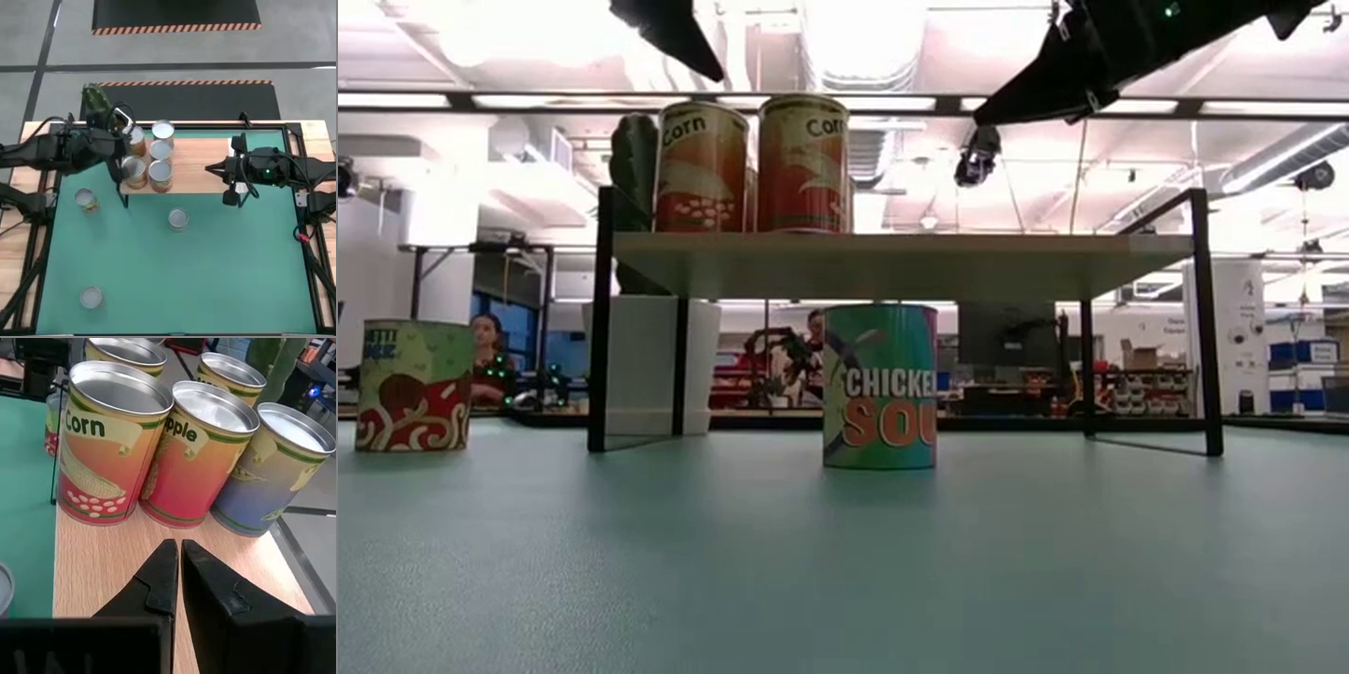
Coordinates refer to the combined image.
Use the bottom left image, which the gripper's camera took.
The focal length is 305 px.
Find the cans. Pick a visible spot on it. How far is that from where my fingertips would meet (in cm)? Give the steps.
Where the fingertips would meet: at (185, 555), depth ≈ 10.9 cm
Cans: at (111, 441), depth ≈ 18.4 cm
Ahead = object depth - fingertip depth = 18.4 - 10.9 = 7.5 cm
Right of the fingertips ≈ -3.7 cm
Down from the fingertips ≈ -5.6 cm
Distance = √(ahead² + right² + down²) = √(7.5² + (-3.7)² + (-5.6)²) = 10.1 cm
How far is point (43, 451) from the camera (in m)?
0.491
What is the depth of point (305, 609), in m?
0.236
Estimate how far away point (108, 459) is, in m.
0.194
